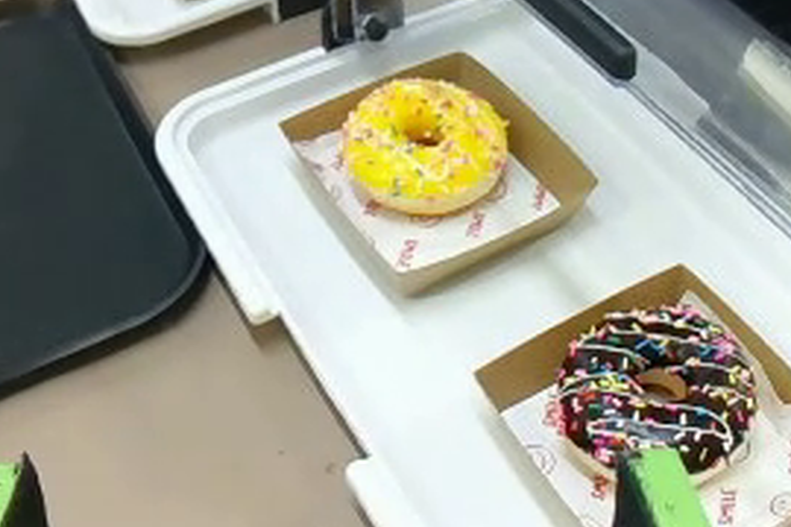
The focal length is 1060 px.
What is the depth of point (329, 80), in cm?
66.7
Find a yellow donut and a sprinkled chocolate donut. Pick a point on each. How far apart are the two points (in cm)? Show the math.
Yellow donut: pixel (426, 144), depth ~ 61.1 cm
Sprinkled chocolate donut: pixel (651, 379), depth ~ 46.4 cm
Gap in the image plane ~ 14.5 cm
Depth gap = 61.1 - 46.4 = 14.7 cm
Distance = sqrt(gap in the image plane**2 + depth gap**2) = sqrt(14.5**2 + 14.7**2) = 20.6 cm
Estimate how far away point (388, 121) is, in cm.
60.1
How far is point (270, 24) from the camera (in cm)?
74.0
